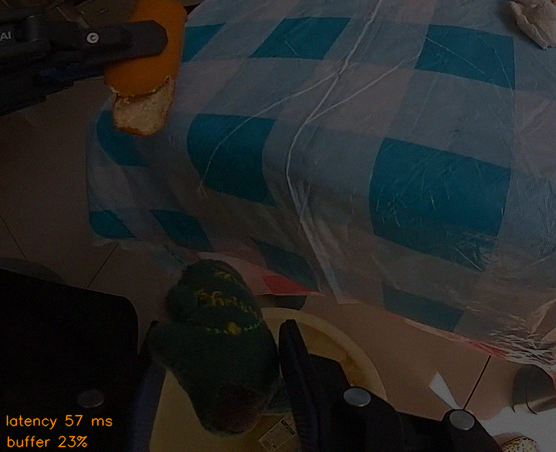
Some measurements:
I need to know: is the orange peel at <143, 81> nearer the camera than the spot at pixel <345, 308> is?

yes

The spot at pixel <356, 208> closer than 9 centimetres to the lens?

no

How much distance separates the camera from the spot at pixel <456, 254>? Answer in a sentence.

From the viewpoint of this photo, the spot at pixel <456, 254> is 13.4 centimetres away.

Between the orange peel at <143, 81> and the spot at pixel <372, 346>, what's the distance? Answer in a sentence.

Between the orange peel at <143, 81> and the spot at pixel <372, 346>, the distance is 47.2 centimetres.

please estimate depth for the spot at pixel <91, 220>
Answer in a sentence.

The estimated depth of the spot at pixel <91, 220> from the camera is 36.1 centimetres.

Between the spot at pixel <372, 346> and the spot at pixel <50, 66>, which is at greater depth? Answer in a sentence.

Between the spot at pixel <50, 66> and the spot at pixel <372, 346>, the one that lies farther from the camera is the spot at pixel <372, 346>.

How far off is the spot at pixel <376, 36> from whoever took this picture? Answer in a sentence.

The camera sees the spot at pixel <376, 36> at a depth of 18.6 centimetres.

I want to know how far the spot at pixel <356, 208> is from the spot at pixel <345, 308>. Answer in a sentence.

A straight line from the spot at pixel <356, 208> to the spot at pixel <345, 308> would be 42.1 centimetres long.

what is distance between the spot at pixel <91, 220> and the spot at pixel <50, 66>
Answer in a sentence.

The distance from the spot at pixel <91, 220> to the spot at pixel <50, 66> is 28.9 centimetres.

